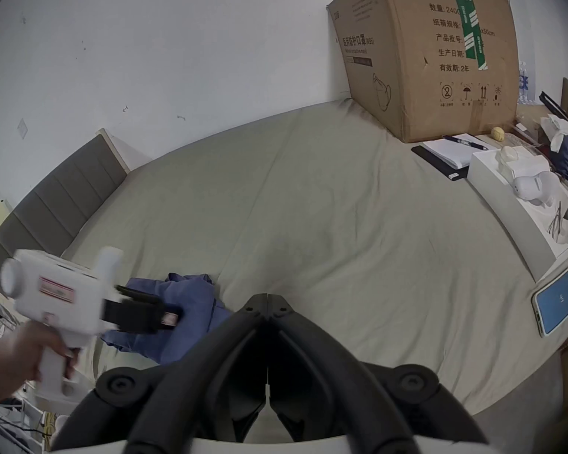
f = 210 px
<question>Who's closer to the camera, the shirt located at (194, 297) or the point at (409, 355)? Answer in a sentence.</question>
<answer>The nearer one is the point at (409, 355).</answer>
<question>Any idea how far the point at (417, 155) is from the shirt located at (194, 297)? Answer in a sentence.</question>
<answer>It's about 57.9 cm.</answer>
<question>between the point at (417, 155) and the point at (195, 181) which is further from camera
Answer in a sentence.</question>
<answer>That would be the point at (195, 181).</answer>
<question>Need the closer of the point at (199, 102) and the point at (416, 310) to the camera. Answer in a sentence.</question>
<answer>That's the point at (416, 310).</answer>
<question>depth of the point at (81, 249)
Tell me briefly.</question>
<answer>Roughly 60.7 cm from the viewpoint.</answer>
